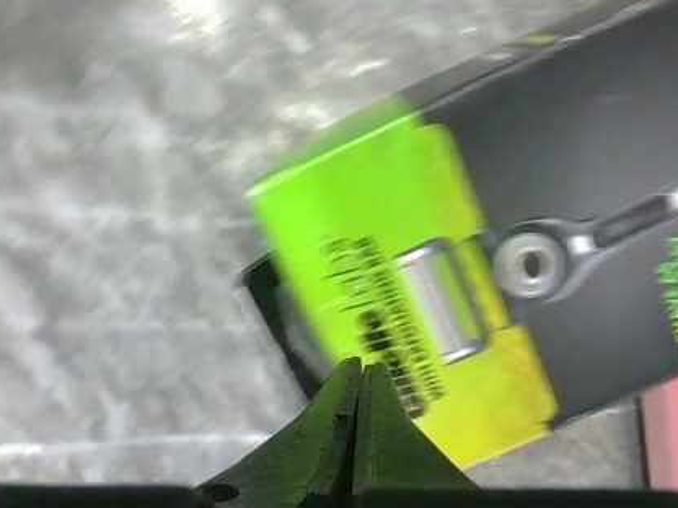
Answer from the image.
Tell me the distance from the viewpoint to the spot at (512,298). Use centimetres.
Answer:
Depth: 16 cm.
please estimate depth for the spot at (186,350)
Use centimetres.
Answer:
Roughly 21 cm.
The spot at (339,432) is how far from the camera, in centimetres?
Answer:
10 cm or so.
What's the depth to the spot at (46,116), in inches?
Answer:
Its depth is about 7 in.
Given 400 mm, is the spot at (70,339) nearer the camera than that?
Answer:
yes
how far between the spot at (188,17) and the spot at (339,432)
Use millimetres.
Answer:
Close to 141 mm.
